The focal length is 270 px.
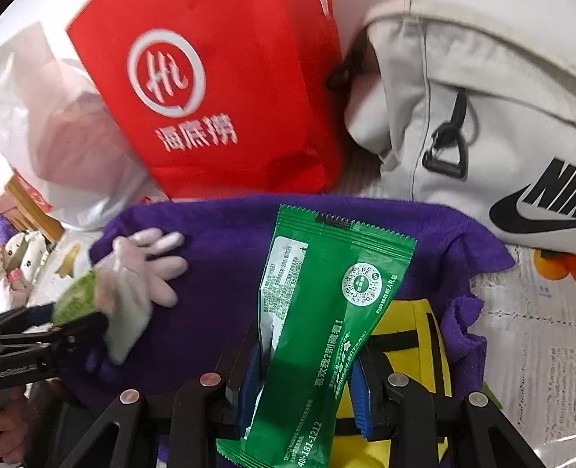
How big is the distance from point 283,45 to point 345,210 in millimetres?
131

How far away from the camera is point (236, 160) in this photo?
238mm

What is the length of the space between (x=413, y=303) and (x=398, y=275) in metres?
0.073

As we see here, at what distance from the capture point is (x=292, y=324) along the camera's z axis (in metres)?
0.095

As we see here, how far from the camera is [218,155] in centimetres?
24.1

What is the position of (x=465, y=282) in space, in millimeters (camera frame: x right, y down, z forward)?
(108, 28, 138)

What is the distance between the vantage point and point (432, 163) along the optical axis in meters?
0.166

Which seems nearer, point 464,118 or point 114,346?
point 464,118

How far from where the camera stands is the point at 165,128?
0.232m

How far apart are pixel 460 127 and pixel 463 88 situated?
2.8 cm

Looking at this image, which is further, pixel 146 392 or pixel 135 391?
pixel 146 392

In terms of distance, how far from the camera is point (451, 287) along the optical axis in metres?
0.145

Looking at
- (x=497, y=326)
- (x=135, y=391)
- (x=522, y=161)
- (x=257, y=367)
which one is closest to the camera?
(x=135, y=391)

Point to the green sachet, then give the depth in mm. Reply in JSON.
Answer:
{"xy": [321, 334], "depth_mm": 90}

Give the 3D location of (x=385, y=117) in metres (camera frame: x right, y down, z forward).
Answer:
(0.074, -0.092, 0.188)

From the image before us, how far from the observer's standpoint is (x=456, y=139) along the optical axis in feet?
0.491

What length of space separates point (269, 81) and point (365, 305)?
0.161 metres

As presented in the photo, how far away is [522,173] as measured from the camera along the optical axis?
0.128m
